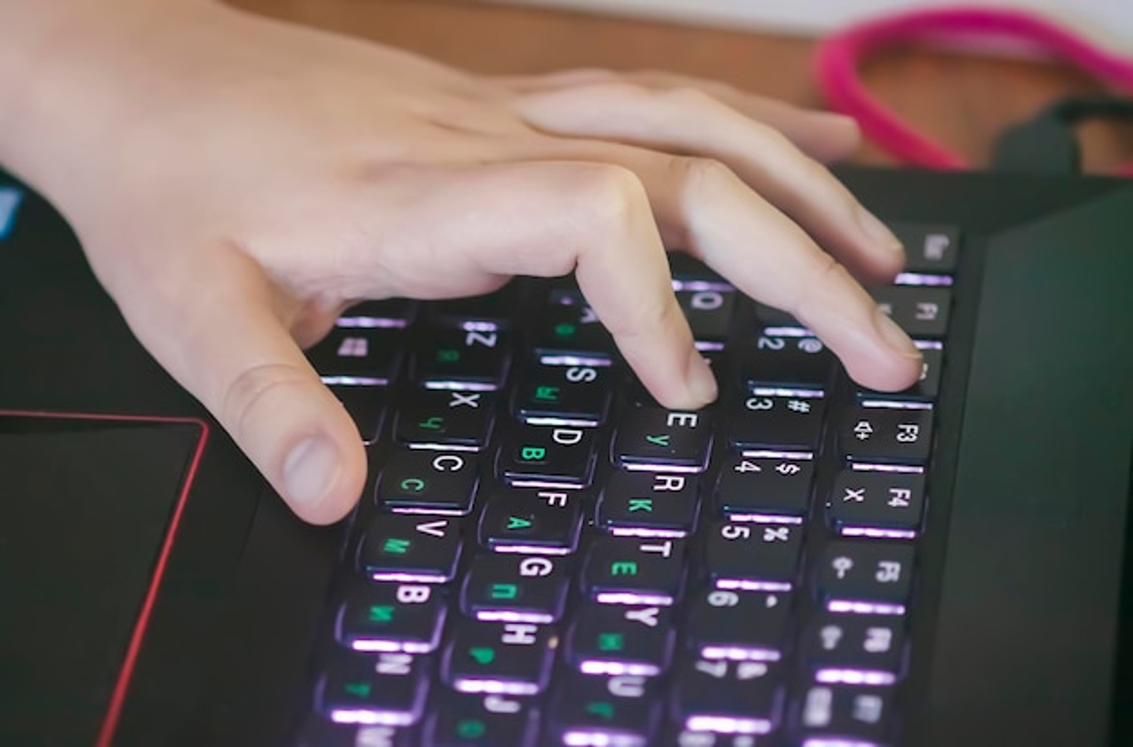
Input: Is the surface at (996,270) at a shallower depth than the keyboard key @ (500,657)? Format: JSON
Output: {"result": false}
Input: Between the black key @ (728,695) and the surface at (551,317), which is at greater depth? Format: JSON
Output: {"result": "surface at (551,317)"}
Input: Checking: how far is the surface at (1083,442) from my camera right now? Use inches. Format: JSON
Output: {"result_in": 14}
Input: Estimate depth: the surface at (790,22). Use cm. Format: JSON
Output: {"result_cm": 48}
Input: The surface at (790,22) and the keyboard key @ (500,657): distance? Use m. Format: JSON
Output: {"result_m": 0.19}
